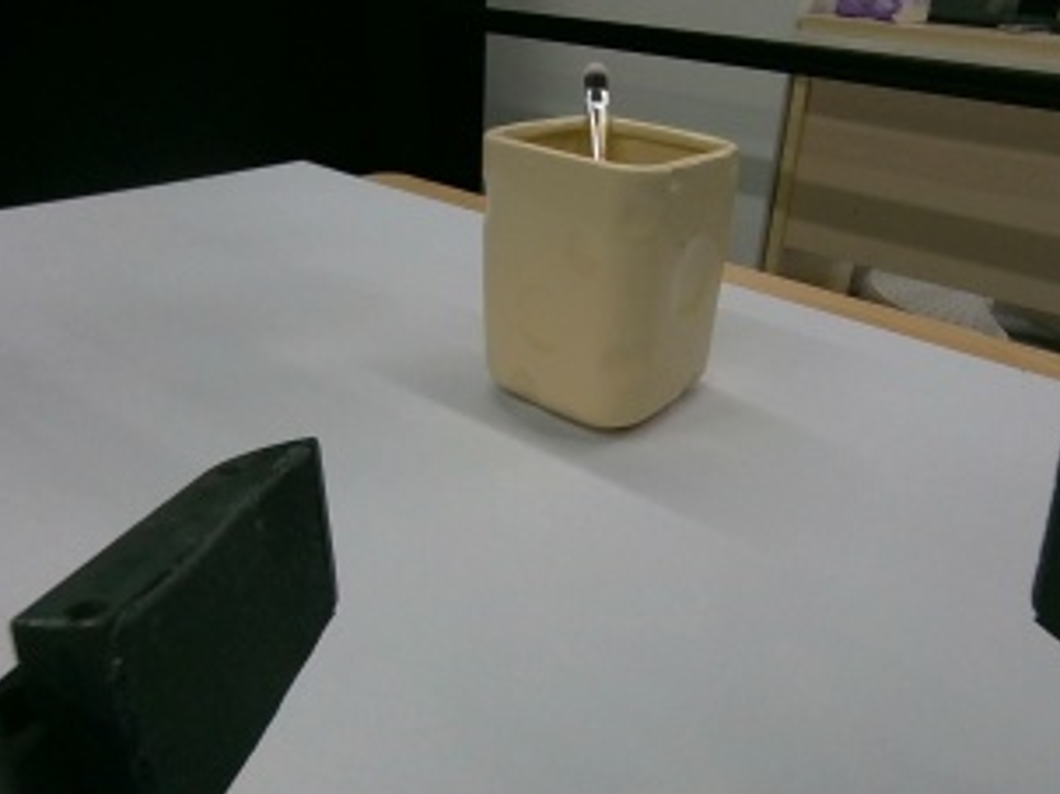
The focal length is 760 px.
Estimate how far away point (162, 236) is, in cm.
48.9
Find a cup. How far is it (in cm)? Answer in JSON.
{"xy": [606, 229], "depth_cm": 26.5}
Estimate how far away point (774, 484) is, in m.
0.293
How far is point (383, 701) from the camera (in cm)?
19.4
